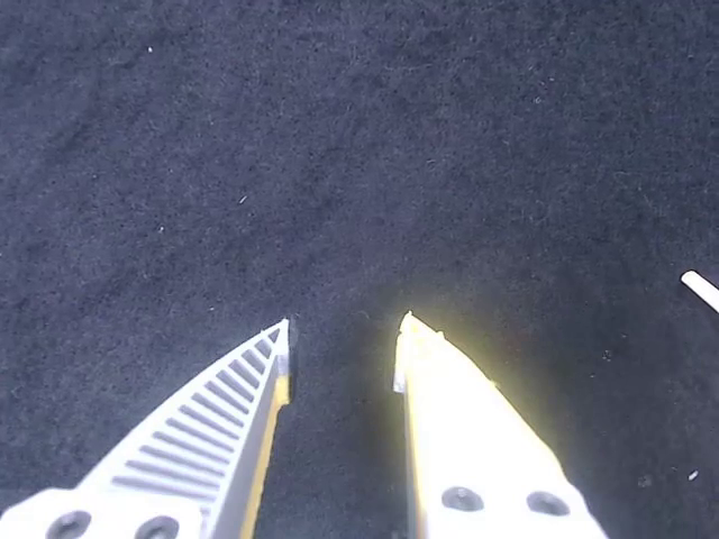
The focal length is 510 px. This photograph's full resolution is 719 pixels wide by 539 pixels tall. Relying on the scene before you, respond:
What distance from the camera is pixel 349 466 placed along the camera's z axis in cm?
15.9

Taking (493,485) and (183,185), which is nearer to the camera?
(493,485)

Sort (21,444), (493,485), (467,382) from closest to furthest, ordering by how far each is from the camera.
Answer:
(493,485) → (467,382) → (21,444)

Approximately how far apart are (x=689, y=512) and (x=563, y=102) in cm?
14.1

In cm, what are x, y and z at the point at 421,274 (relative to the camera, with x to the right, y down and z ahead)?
(2.4, 0.4, 16.3)

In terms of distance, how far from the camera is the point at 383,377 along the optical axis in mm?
161

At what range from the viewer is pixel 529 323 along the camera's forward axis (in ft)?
0.543

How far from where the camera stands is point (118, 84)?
158 millimetres

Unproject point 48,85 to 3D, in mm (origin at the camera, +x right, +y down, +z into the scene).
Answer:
(-91, -54, 157)

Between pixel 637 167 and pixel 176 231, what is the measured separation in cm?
15.1

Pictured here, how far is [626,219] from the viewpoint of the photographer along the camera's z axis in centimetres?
16.9

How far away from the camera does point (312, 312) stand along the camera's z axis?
6.29 inches

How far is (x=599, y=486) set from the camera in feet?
0.543

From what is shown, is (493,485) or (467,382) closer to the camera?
(493,485)

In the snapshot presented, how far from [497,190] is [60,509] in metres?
0.142

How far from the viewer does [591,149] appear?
169 millimetres

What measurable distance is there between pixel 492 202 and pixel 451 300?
0.034m

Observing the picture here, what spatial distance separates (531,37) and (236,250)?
11.8 cm

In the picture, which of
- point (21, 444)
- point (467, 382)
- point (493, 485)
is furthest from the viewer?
point (21, 444)

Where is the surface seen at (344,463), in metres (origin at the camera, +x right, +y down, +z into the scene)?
(-0.001, 0.062, 0.159)

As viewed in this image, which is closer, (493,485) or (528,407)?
(493,485)

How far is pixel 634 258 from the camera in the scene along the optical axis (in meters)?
0.169

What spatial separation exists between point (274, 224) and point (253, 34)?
0.196ft
